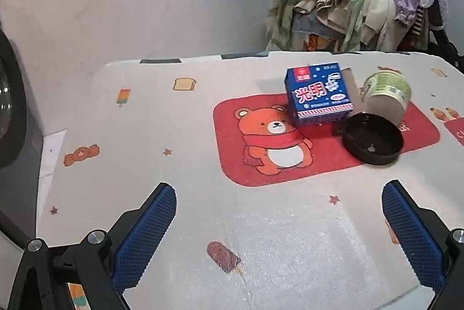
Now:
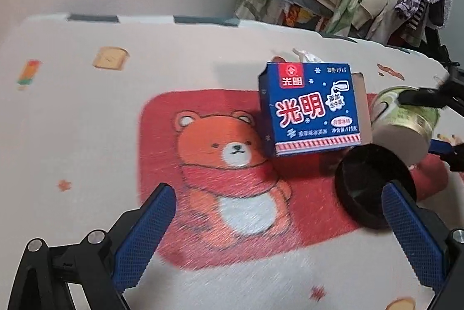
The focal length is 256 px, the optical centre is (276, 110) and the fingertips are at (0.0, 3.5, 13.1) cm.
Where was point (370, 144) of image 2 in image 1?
[365, 113]
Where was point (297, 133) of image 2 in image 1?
[310, 106]
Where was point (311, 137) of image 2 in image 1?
[319, 107]
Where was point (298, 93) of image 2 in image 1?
[308, 83]
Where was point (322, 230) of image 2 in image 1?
[335, 164]
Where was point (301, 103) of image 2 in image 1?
[310, 89]
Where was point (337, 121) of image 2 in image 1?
[334, 97]
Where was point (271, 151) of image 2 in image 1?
[296, 119]
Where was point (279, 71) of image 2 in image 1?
[294, 72]
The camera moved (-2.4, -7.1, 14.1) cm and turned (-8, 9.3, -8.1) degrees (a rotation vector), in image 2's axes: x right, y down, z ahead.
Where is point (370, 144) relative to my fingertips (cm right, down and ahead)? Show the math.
Same point in image 1: (365, 113)
Lens distortion: small
With the camera's turn undone = (365, 113) rotated by (8, -9.3, 8.1) degrees = (322, 87)
Parallax in y = 87 - 144 = -57 px
Pixels from centre = 87 - 110 = -23 px
Depth = (focal length * move down - pixels from centre * move ahead) / parallax = (256 * (-7.1) - (-23) * 14.1) / (-57) = (-1817.6 - (-324.3)) / (-57) = -1493.3 / (-57) = 26.2 cm
Right of the camera: about 10.2 cm
Down from the camera: about 3.7 cm
From the fingertips = (right, down, depth) - fingertips = (10.2, 3.7, 26.2) - (0.0, 3.5, 13.1) = (10.2, 0.2, 13.1) cm
Between the fingers? no
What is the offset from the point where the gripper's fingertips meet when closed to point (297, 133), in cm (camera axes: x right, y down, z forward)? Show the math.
Same point in image 1: (310, 106)
Lens distortion: small
With the camera's turn undone = (310, 106) rotated by (8, -9.3, 8.1) degrees = (271, 72)
Parallax in y = 72 - 133 = -61 px
Pixels from centre = 72 - 110 = -38 px
Depth = (focal length * move down - pixels from centre * move ahead) / parallax = (256 * (-7.1) - (-38) * 14.1) / (-61) = (-1817.6 - (-535.8)) / (-61) = -1281.8 / (-61) = 21.0 cm
Right of the camera = (x - centre x) * depth / focal length = (297 - 276) * 21.0 / 256 = 1.7 cm
Down from the camera = (y - centre y) * depth / focal length = (133 - 110) * 21.0 / 256 = 1.9 cm
From the fingertips = (right, down, depth) - fingertips = (1.7, 1.9, 21.0) - (0.0, 3.5, 13.1) = (1.7, -1.6, 7.9) cm
Between the fingers? no
